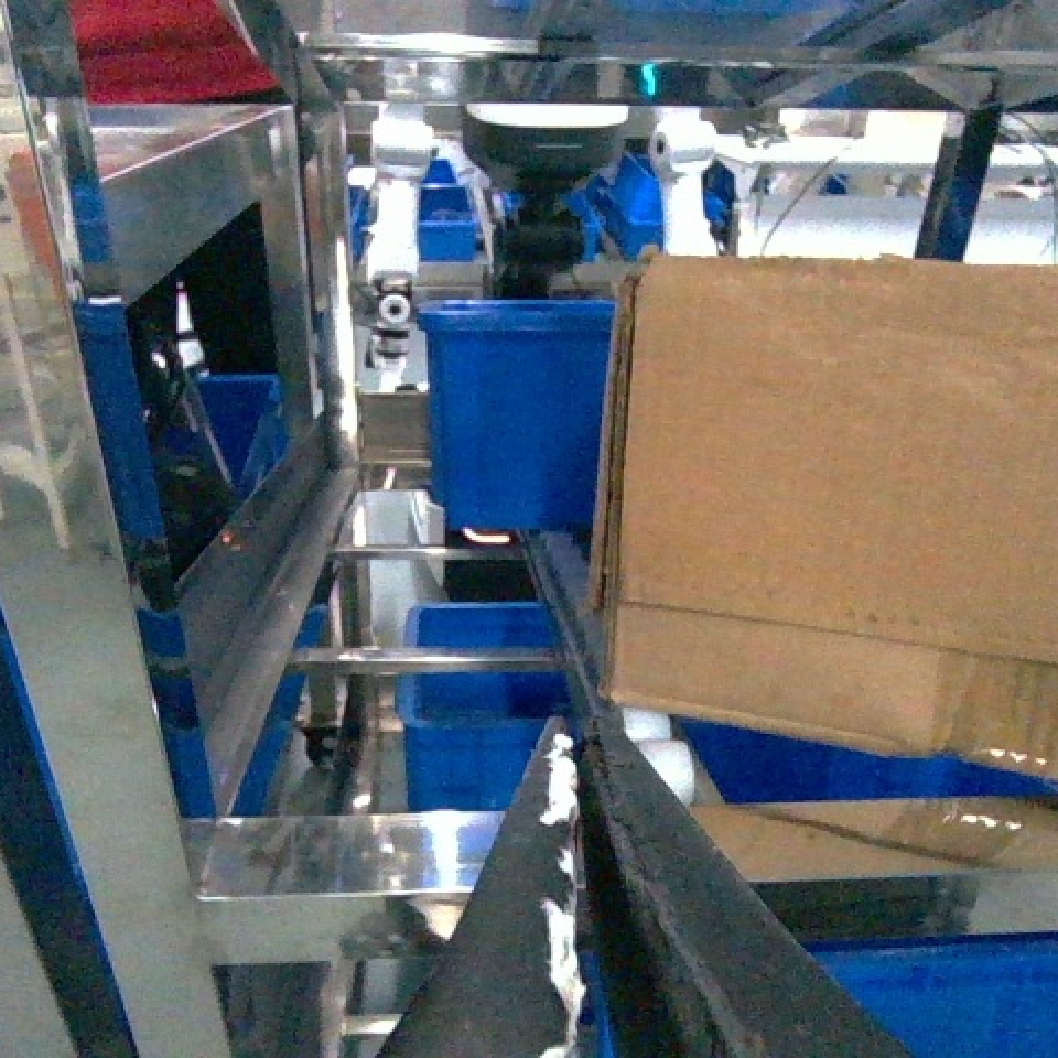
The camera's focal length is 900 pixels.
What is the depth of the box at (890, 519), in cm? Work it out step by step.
Real size ≈ 20.4 cm
Edge pixels: (882, 753), (900, 260)
Size in pixels = √((900 − 882)² + (753 − 260)²) = 493 px
Depth = focal length × real size / size in pixels = 900 × 20.4 / 493 = 37.2 cm
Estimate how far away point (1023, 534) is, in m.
0.340
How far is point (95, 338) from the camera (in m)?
0.235
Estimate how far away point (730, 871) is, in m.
0.075
